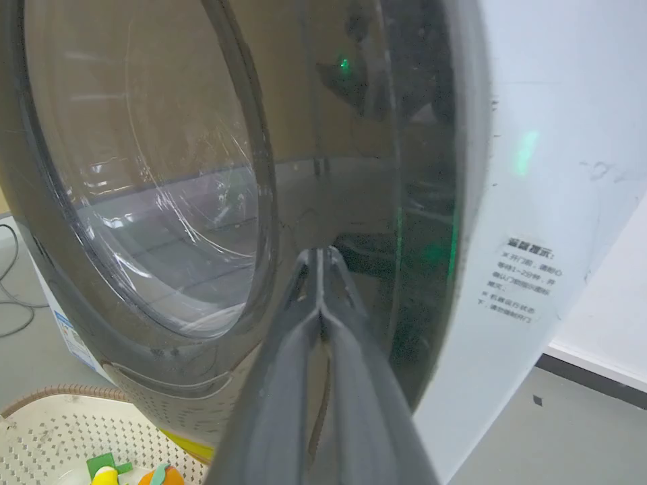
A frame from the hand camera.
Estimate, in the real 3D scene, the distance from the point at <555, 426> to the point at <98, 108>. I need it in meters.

0.881 m

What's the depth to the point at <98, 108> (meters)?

0.307 m

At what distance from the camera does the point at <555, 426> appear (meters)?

0.633 m

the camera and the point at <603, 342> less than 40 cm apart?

No

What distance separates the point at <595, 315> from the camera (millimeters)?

658 mm

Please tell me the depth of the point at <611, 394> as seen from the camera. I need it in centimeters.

70.7 cm

